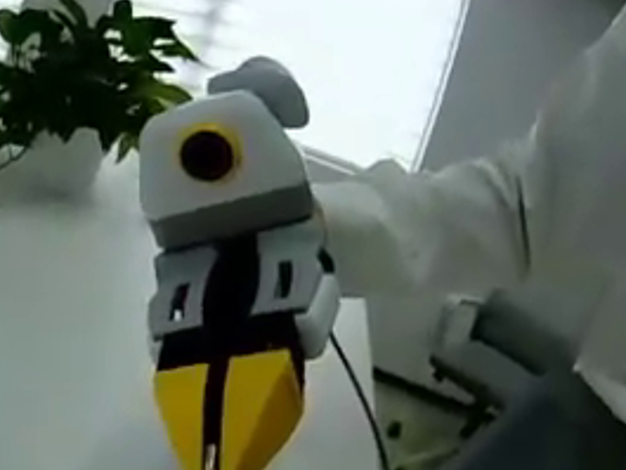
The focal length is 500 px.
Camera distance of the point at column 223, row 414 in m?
0.14
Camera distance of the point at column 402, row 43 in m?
2.32
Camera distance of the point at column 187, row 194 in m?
0.21
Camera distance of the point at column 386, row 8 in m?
2.30
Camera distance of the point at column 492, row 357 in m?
1.92
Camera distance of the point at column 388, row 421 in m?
2.08
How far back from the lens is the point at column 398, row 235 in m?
0.34
